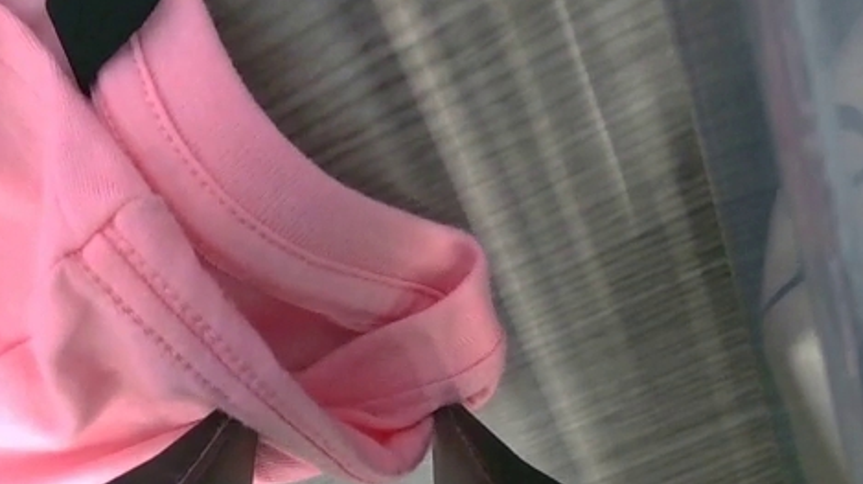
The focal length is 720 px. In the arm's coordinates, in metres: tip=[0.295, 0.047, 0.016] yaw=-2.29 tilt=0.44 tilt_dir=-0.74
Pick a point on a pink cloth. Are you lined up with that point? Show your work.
Pink cloth: at (24, 276)
Going straight down, the gripper lands at: (338, 422)
Gap right in the picture ≈ -0.057 m
Gap up in the picture ≈ 0.034 m
Picture right, in the arm's axes = (cos(yaw), sin(yaw)) = (cos(-2.29), sin(-2.29)) = (-0.659, -0.752)
Picture up, in the arm's axes = (-sin(yaw), cos(yaw)) = (0.752, -0.659)
Move = gap right * picture right + gap up * picture up = -0.057 * (-0.659, -0.752) + 0.034 * (0.752, -0.659) = (0.063, 0.020) m
Target = tip + move = (0.295, 0.047) + (0.063, 0.020) = (0.358, 0.067) m
Length of the move = sqrt(0.063^2 + 0.020^2) = 0.066 m
Lined up (within 0.02 m)? 0.066 >= 0.02, so no
